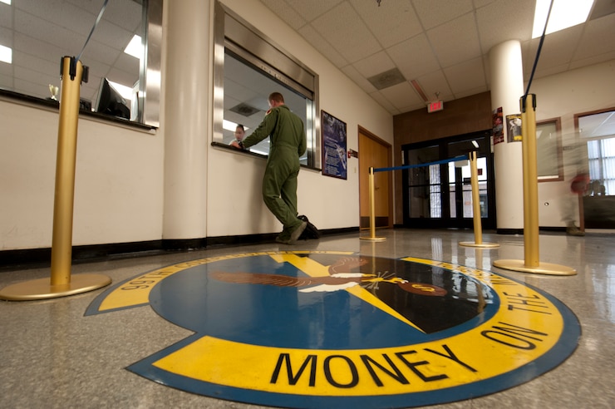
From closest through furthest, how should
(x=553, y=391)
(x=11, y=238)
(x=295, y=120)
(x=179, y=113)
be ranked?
(x=553, y=391), (x=11, y=238), (x=179, y=113), (x=295, y=120)

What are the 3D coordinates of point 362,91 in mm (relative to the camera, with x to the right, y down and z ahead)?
(1031, -2100, 4809)

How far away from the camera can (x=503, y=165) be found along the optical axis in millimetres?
3531

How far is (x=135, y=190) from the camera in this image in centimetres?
189

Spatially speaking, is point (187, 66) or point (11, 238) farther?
point (187, 66)

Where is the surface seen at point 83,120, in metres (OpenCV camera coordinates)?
(-1.45, -0.55, 1.67)

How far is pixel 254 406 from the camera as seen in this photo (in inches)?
13.9

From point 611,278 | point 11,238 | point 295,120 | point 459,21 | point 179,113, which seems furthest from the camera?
point 459,21

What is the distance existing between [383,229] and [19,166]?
15.2ft

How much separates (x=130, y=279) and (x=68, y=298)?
246 millimetres

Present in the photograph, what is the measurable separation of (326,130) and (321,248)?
7.29 feet

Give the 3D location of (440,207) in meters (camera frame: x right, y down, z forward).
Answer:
(2.75, 0.06, 5.31)

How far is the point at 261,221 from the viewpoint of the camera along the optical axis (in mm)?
2686

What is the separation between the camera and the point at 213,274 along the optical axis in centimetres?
112

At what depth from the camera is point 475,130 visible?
489cm

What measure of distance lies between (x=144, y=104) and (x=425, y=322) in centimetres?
233

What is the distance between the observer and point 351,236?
3354 millimetres

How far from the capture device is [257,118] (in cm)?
632

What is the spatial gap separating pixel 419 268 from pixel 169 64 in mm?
2368

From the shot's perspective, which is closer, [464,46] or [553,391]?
[553,391]

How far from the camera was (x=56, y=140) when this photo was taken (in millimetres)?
1583

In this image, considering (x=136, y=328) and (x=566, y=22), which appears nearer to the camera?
(x=136, y=328)

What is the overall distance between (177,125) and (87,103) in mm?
726
